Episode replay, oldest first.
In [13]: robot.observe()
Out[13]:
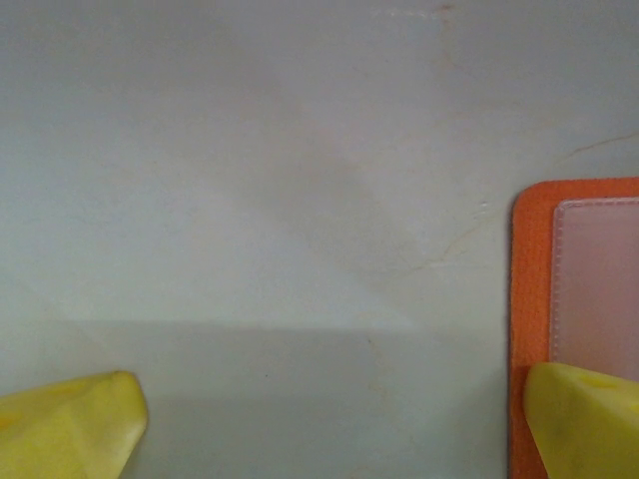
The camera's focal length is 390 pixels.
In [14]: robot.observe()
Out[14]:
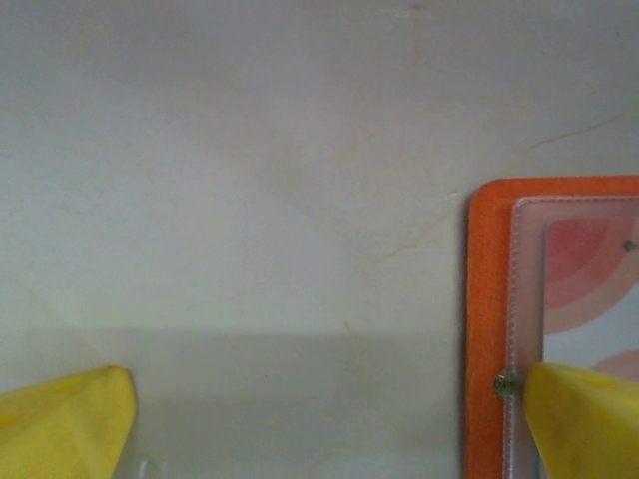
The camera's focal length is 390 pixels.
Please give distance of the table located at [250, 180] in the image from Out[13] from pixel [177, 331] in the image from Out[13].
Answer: 0.039 m
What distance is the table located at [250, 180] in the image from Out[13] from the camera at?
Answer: 0.088 m
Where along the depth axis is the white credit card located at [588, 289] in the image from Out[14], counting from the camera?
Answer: 0.102 m
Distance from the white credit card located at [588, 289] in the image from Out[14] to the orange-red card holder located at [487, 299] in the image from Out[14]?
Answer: 0.029 m
